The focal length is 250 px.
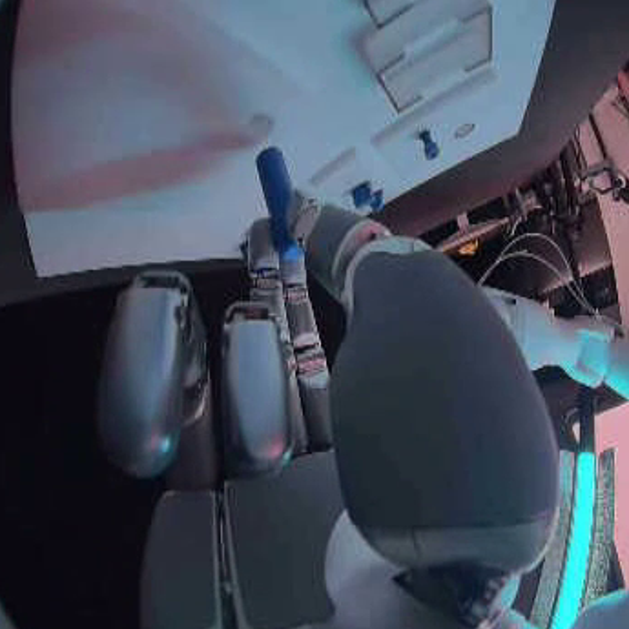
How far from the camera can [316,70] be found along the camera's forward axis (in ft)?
0.36

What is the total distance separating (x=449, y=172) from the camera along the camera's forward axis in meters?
0.29

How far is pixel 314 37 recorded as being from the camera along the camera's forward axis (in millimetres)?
90

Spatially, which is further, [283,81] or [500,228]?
[500,228]

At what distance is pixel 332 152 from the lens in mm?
185

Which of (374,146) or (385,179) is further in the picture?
(385,179)

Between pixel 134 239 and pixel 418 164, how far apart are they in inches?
11.66

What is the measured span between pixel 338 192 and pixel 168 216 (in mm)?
166

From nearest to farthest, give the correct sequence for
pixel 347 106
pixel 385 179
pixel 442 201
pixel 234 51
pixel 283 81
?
pixel 234 51 → pixel 283 81 → pixel 347 106 → pixel 385 179 → pixel 442 201

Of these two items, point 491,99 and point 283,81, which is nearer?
point 283,81

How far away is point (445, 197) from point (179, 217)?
43.5 centimetres

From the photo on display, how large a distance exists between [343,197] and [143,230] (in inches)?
8.01

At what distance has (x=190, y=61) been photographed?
80 millimetres

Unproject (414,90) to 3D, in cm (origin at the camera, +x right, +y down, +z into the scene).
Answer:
(5.7, -10.9, 11.5)

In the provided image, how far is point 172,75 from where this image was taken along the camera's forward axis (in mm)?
82

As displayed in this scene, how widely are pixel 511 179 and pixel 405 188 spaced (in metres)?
0.35

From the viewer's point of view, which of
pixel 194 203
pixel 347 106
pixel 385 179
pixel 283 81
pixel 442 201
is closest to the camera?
pixel 283 81

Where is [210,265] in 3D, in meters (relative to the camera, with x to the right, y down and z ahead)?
(-0.157, -0.058, 0.351)

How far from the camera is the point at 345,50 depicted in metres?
0.10

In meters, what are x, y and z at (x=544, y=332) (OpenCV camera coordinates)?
(0.388, 0.029, 0.299)

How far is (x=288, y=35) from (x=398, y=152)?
15.6 centimetres

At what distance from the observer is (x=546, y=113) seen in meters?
0.18

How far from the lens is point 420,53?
0.09 metres
